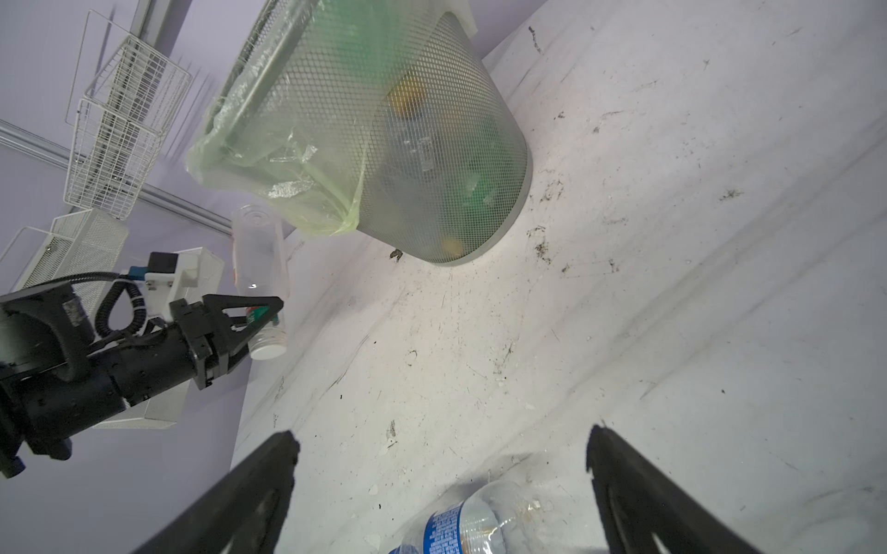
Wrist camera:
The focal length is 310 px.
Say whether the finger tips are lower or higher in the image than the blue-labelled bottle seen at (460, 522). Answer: higher
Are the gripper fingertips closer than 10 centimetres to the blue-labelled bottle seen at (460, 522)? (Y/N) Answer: N
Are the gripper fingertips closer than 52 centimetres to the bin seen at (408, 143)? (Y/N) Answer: Y
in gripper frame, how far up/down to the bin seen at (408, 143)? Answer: up: 6.0 centimetres
